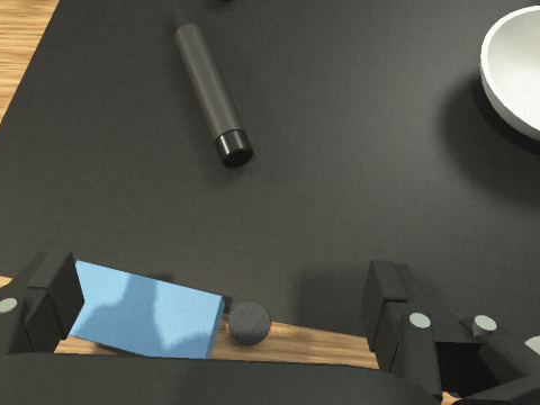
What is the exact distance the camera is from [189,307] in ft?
0.566

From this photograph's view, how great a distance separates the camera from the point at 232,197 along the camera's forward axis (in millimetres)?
216

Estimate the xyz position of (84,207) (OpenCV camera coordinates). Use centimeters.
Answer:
(-9.8, 0.3, 21.2)

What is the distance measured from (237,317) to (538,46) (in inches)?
9.09

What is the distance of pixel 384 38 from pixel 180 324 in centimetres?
21.1

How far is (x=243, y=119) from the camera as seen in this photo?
0.776 ft

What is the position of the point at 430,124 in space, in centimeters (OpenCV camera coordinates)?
(9.0, -4.4, 23.8)

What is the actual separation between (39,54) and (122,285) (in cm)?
17.3

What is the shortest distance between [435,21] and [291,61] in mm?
98

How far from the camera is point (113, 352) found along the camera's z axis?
18.4cm

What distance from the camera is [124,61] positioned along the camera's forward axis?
0.828ft

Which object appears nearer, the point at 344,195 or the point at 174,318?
the point at 174,318

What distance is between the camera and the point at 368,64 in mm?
255

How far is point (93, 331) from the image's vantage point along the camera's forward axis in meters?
0.167

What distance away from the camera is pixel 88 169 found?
8.70 inches
